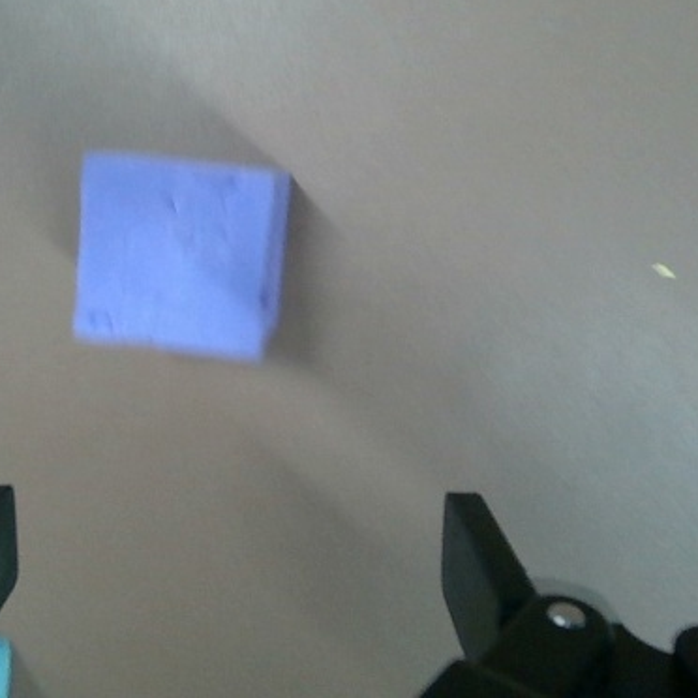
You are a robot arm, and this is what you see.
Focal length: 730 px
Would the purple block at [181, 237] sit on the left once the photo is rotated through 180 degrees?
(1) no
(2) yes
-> 1
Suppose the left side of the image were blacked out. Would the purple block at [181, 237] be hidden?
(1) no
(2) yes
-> 2
